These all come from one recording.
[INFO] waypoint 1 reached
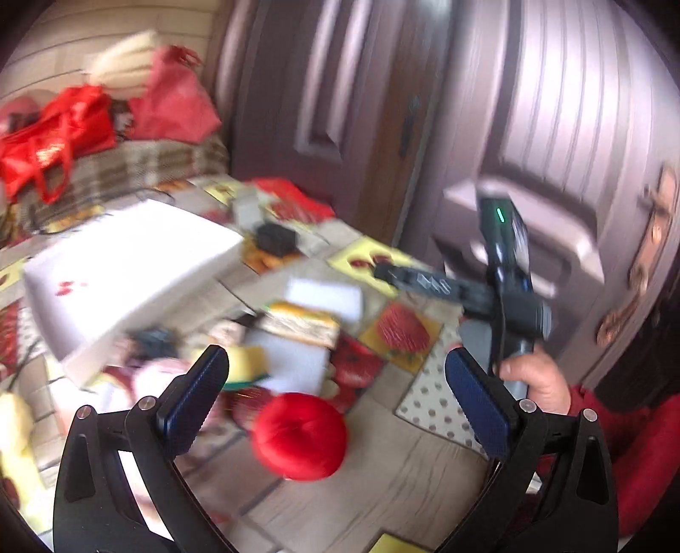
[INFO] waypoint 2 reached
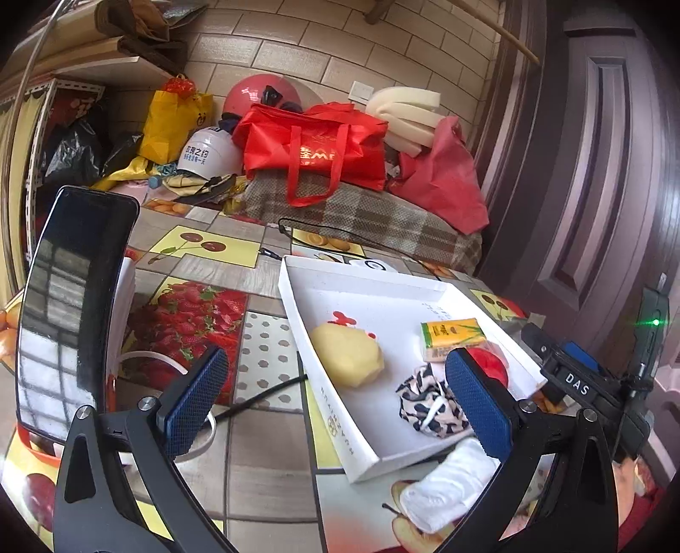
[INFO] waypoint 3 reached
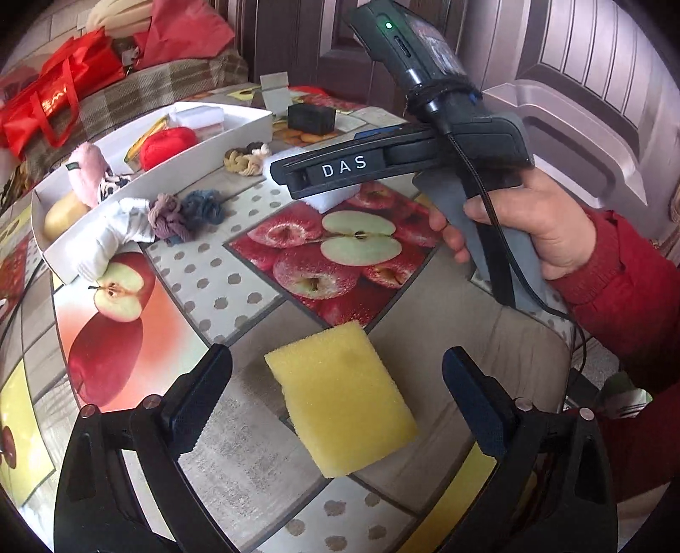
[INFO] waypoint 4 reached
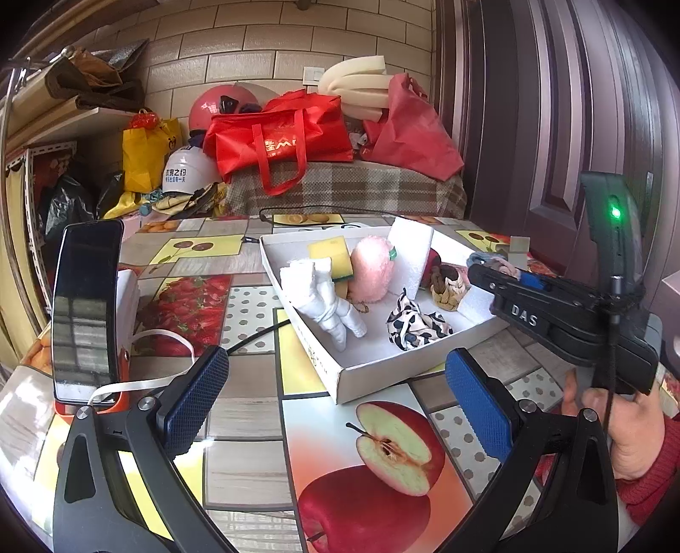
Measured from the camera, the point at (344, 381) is 15.9 centimetres away.
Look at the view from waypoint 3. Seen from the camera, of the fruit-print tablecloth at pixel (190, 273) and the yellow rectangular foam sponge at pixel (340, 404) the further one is the fruit-print tablecloth.
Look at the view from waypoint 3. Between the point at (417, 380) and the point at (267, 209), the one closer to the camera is the point at (417, 380).
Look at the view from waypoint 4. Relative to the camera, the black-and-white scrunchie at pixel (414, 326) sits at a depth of 20.1 centimetres.
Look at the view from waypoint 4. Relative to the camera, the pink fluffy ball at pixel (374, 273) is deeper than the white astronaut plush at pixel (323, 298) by 6.0 centimetres.
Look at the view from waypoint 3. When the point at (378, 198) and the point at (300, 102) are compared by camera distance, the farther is the point at (300, 102).
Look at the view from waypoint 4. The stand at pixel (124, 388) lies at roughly 10.8 centimetres from the camera.
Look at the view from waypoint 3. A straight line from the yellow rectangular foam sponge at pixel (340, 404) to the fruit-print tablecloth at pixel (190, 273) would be 13.0 centimetres long.
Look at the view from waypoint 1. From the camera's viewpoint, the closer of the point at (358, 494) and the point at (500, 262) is the point at (358, 494).
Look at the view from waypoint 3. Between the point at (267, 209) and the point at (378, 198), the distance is 10.1 centimetres.
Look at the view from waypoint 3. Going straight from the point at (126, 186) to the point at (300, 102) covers 40.1 centimetres.
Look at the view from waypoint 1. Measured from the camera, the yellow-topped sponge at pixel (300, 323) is 25.2 centimetres away.
